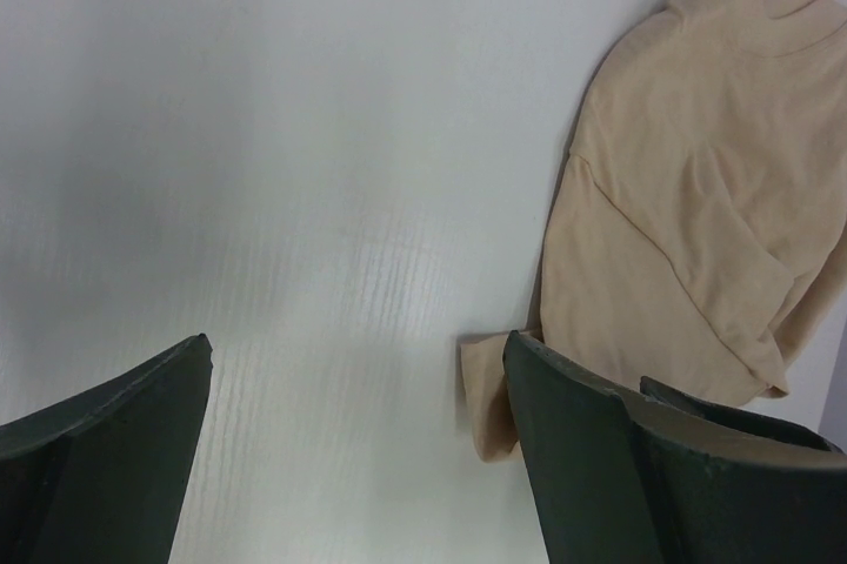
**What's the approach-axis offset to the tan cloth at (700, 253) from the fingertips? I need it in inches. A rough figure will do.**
5

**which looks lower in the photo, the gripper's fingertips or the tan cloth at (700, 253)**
the gripper's fingertips

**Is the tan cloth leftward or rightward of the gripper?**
right

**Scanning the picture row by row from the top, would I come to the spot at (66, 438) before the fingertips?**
no

